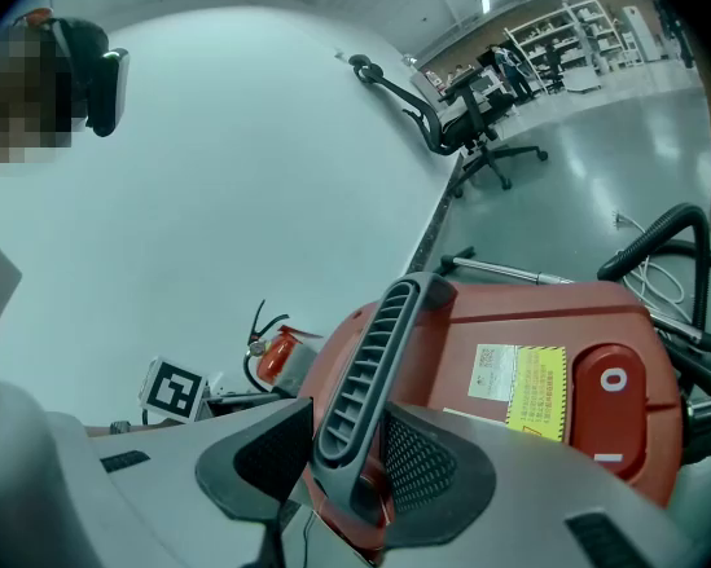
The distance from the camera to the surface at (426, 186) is 116.1 centimeters.
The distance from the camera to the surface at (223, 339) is 42.6 centimeters.
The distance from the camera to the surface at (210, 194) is 45.0 centimeters.
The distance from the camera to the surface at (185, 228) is 40.5 centimeters.
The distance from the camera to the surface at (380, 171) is 90.2 centimeters.
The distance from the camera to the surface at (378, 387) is 8.6 centimeters.
